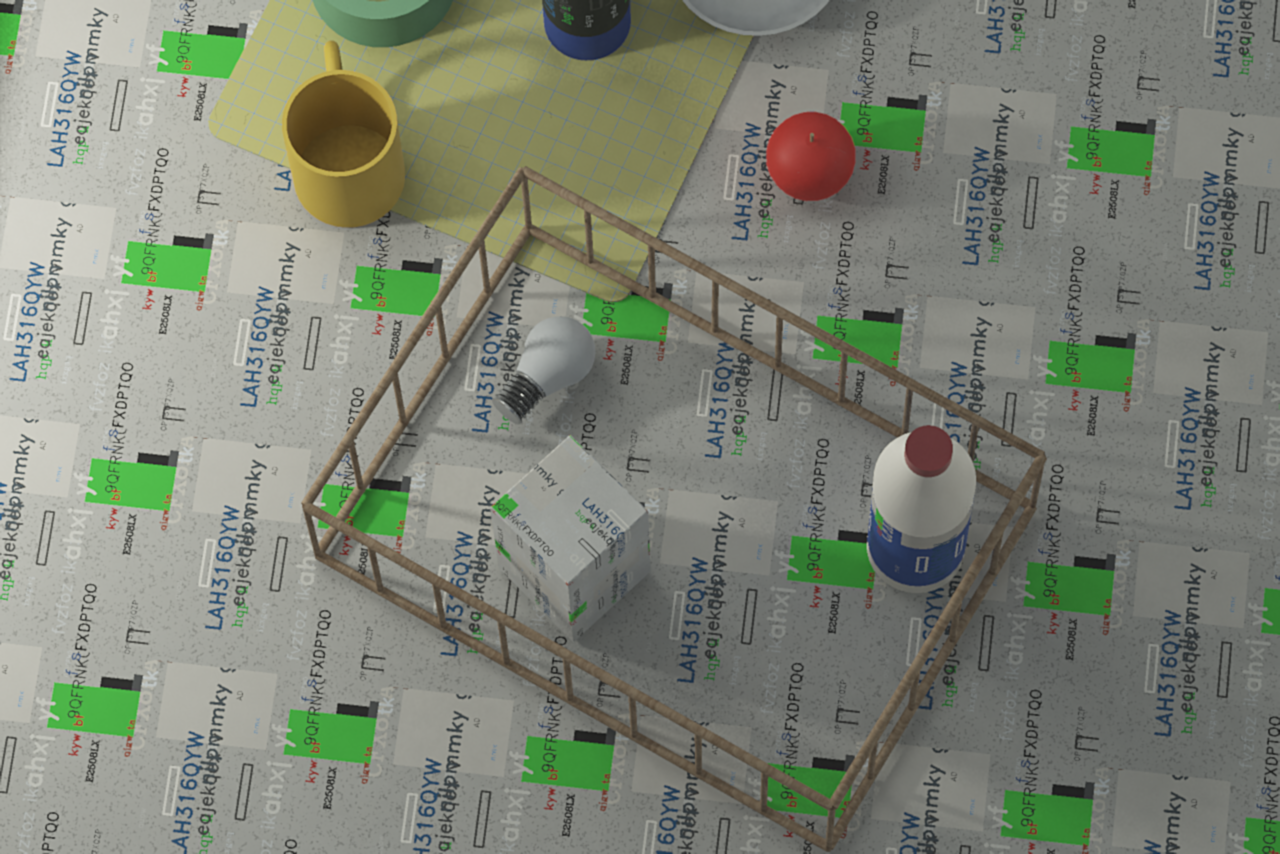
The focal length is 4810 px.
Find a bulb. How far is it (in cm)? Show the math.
Position in the image: (547, 365)
Edges: (499, 411), (584, 326)
Apparent span = √((584 - 499)² + (411 - 326)²) = 120 px
Actual span ≈ 8.0 cm
Depth = focal length × actual span / apparent span = 4810 × 8.0 / 120 = 320.7 cm
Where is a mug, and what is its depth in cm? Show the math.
Position in the image: (343, 145)
Edges: (324, 52), (361, 225)
Apparent span = √((361 - 324)² + (225 - 52)²) = 177 px
Actual span ≈ 12.0 cm
Depth = focal length × actual span / apparent span = 4810 × 12.0 / 177 = 326.1 cm
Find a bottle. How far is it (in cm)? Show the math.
Position in the image: (920, 510)
Edges: (871, 502), (970, 515)
Apparent span = √((970 - 871)² + (515 - 502)²) = 100 px
Actual span ≈ 6.3 cm
Depth = focal length × actual span / apparent span = 4810 × 6.3 / 100 = 303.0 cm
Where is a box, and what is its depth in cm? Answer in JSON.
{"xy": [571, 538], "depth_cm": 304.0}
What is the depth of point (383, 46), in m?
3.291
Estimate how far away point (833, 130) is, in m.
3.215
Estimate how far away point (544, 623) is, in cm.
315.8
